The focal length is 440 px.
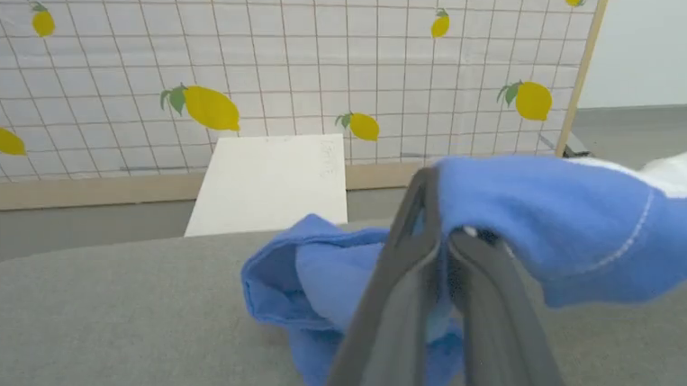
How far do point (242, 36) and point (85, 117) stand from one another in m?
0.302

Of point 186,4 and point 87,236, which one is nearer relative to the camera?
point 186,4

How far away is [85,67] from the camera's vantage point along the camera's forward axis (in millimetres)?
746

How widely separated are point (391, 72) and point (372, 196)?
10.85 inches

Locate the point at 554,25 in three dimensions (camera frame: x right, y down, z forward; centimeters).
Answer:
(37.2, -30.0, 71.6)

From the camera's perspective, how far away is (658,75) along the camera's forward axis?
0.978 m

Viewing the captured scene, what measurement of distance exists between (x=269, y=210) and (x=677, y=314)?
0.550m

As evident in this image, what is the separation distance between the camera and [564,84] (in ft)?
2.597

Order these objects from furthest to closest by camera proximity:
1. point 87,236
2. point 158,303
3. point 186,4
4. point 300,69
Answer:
1. point 87,236
2. point 300,69
3. point 186,4
4. point 158,303

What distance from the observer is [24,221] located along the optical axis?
918mm

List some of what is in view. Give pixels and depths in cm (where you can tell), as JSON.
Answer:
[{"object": "white board", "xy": [272, 184], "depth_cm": 74.8}, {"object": "grey table", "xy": [82, 365], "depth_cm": 27.8}, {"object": "loose blue sleeve", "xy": [307, 284]}]

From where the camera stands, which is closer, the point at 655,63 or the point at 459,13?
the point at 459,13

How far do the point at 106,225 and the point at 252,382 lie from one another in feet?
2.459

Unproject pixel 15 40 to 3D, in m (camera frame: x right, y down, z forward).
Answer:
(-0.478, -0.227, 0.714)

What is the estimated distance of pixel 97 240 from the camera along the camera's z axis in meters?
0.871

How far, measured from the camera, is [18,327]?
305 millimetres

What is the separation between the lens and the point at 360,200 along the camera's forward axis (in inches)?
36.32

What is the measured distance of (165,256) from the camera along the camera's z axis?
0.344 metres
